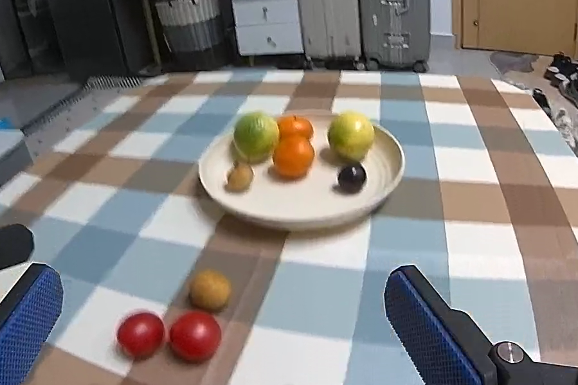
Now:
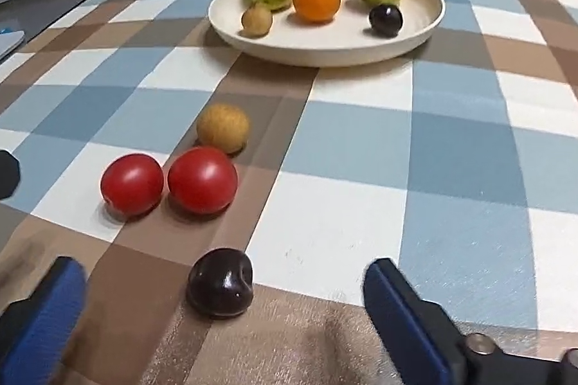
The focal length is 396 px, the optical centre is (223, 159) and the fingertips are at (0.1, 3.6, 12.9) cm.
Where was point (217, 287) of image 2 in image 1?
out of view
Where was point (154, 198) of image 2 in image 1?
[157, 345]
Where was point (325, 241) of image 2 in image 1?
[286, 383]
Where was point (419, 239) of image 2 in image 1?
[359, 381]
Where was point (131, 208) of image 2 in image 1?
[140, 353]
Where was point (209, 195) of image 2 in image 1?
[199, 347]
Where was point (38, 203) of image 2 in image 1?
[61, 337]
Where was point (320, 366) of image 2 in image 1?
out of view
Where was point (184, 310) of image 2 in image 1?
out of view
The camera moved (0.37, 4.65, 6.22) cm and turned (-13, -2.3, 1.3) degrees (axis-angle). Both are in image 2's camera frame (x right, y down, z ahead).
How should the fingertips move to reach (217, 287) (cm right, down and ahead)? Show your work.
Same point in image 1: out of view, so can't triangulate
Depth by eye ≈ 14.3 cm
Right of the camera ≈ -0.2 cm
Down from the camera ≈ 4.8 cm
Offset = (right, down, depth) − fingertips = (-0.2, 4.8, 14.3) − (0.1, 3.6, 12.9) = (-0.3, 1.2, 1.4) cm
Between the fingers? maybe
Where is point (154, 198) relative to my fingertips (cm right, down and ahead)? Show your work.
Same point in image 1: (157, 345)
Lens distortion: too large to triangulate
Depth by eye ≈ 19.8 cm
Right of the camera = (x − centre x) × depth / focal length = (154 − 223) × 19.8 / 396 = -3.5 cm
Down from the camera = (y − centre y) × depth / focal length = (198 − 159) × 19.8 / 396 = 2.0 cm
Offset = (right, down, depth) − fingertips = (-3.5, 2.0, 19.8) − (0.1, 3.6, 12.9) = (-3.6, -1.6, 6.9) cm
Between the fingers? no
